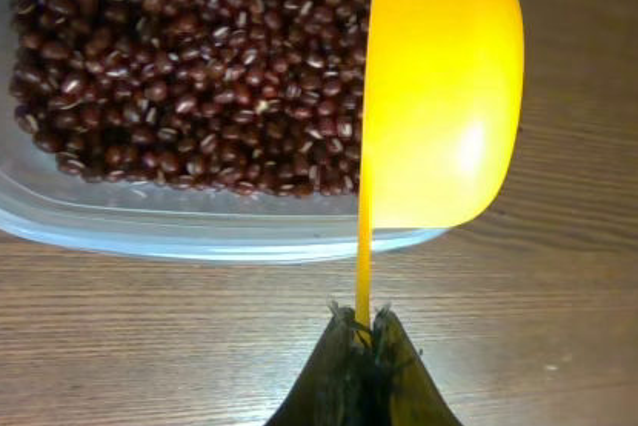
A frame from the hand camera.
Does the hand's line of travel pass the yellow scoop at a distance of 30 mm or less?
No.
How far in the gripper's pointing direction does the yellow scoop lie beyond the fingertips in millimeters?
37 mm.
